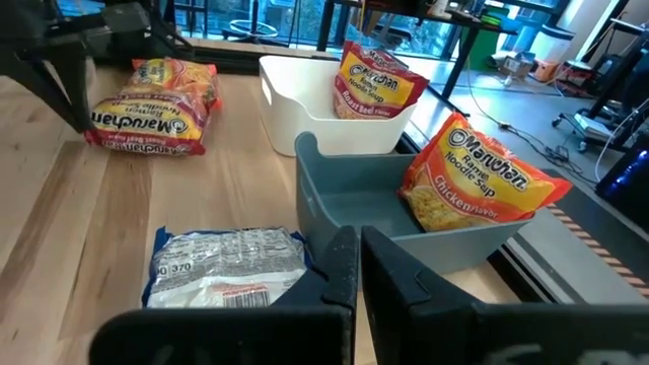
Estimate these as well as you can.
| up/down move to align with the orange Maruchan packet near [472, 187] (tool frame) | down 5.8 centimetres |
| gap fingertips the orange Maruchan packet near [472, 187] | 24.1 centimetres |
